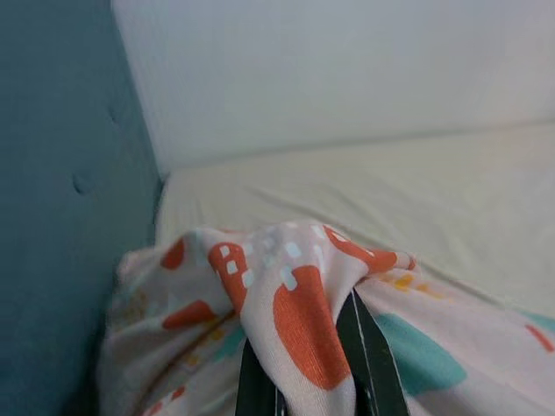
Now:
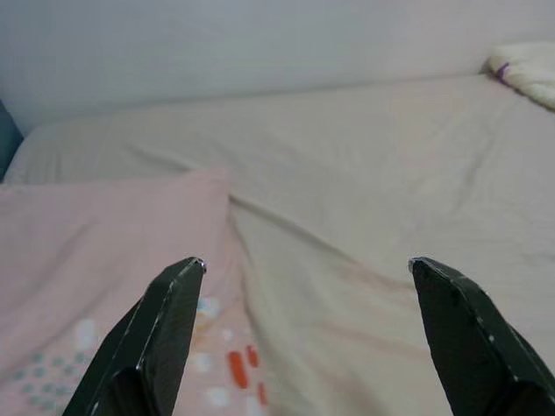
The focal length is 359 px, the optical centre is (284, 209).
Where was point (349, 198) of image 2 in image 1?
[466, 240]
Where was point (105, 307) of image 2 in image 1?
hidden
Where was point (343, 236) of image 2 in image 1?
[467, 276]
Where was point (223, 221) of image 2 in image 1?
hidden
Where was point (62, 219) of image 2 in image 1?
hidden
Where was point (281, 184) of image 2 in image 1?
[396, 226]
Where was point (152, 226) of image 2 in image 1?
hidden
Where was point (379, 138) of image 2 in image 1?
[483, 182]
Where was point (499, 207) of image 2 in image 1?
out of view
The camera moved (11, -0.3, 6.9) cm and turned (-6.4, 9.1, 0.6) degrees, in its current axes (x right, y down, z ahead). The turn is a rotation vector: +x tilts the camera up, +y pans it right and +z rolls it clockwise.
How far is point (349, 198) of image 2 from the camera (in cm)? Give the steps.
Match in image 1: (466, 240)
Lens distortion: small
Without the rotation = (466, 240) rotated by (6.4, -9.1, -0.6) degrees = (399, 198)
Parallax in x = 399 - 349 = 50 px
Pixels from centre = 399 - 284 = 115 px
Depth = (focal length * move right - pixels from centre * move ahead) / parallax = (359 * 11 - 115 * 6.9) / 50 = (3949 - 793.5) / 50 = 3155.5 / 50 = 63.1 cm
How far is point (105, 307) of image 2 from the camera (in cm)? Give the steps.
Match in image 1: hidden, so can't triangulate
Estimated depth ≈ 32.3 cm
